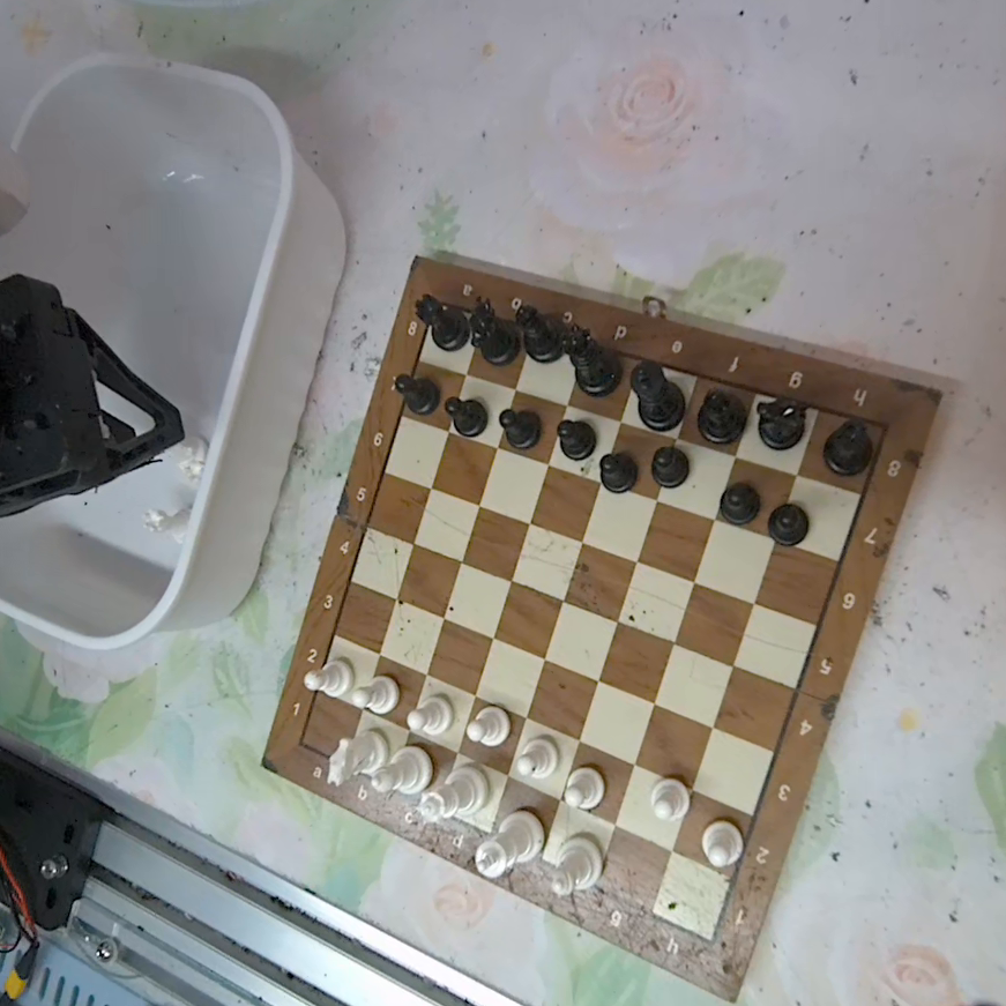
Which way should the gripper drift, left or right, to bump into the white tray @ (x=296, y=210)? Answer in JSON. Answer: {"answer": "left"}
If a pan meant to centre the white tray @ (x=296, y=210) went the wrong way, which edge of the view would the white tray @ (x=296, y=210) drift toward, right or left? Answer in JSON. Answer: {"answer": "left"}
